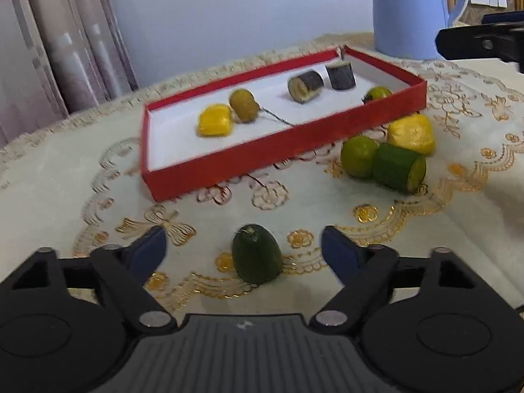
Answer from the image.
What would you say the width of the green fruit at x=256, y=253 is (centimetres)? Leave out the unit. 2.8
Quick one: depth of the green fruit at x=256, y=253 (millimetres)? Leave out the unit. 162
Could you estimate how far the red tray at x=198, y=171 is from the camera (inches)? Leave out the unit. 10.2
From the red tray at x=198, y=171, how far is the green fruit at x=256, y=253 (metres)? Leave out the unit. 0.115
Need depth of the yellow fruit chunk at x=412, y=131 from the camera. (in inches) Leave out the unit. 9.4
